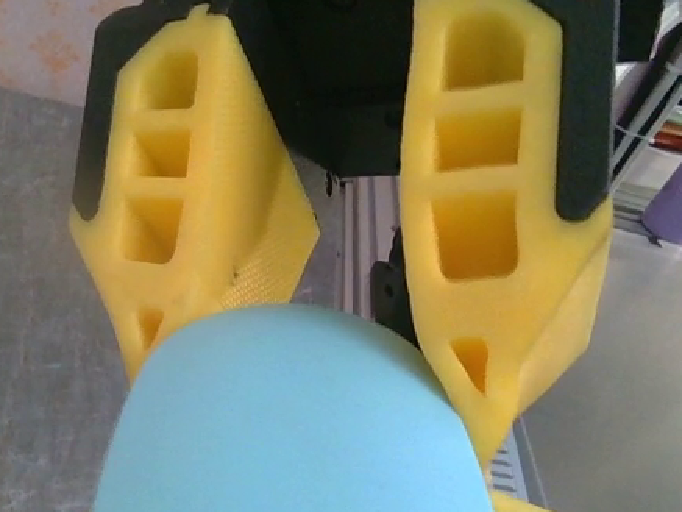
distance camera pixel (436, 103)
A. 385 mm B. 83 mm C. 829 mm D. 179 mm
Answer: B
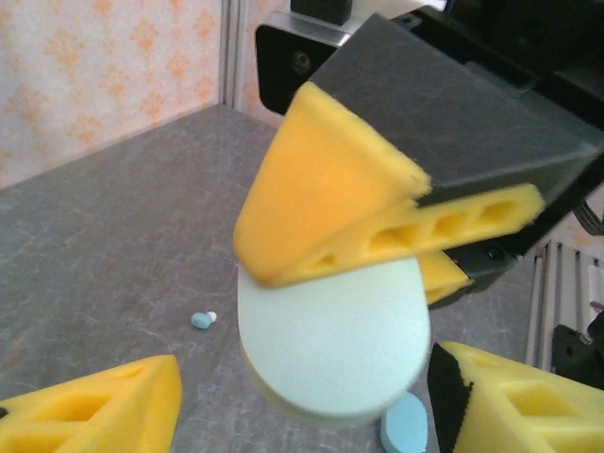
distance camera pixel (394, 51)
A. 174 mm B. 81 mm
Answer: B
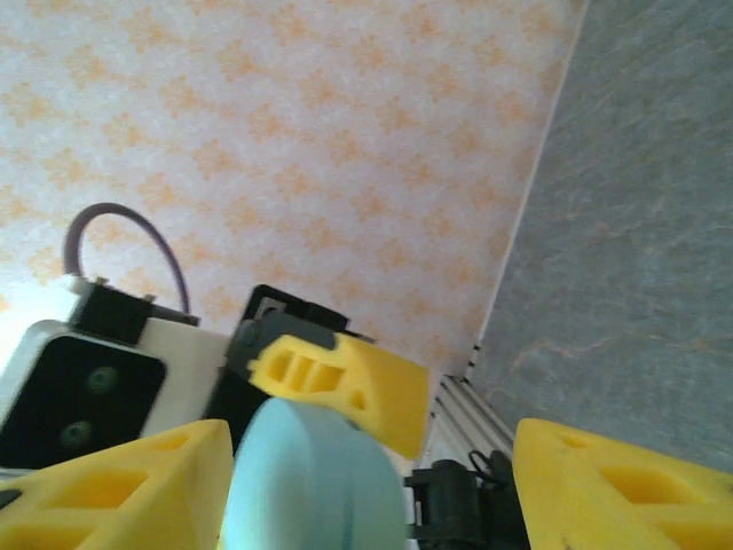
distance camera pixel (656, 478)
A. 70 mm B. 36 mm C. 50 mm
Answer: A
